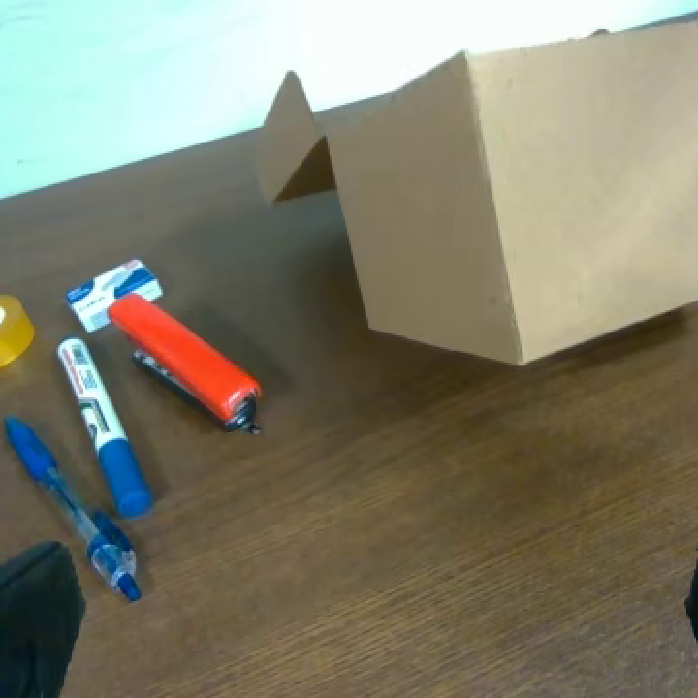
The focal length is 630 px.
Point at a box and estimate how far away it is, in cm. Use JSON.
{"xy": [588, 177], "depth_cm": 21.5}
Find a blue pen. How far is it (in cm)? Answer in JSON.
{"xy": [109, 551], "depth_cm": 26.1}
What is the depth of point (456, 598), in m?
0.241
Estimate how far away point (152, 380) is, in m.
0.350
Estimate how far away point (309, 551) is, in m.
0.263
